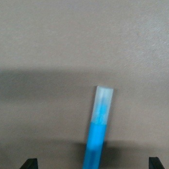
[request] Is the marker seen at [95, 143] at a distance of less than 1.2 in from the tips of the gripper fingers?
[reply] yes
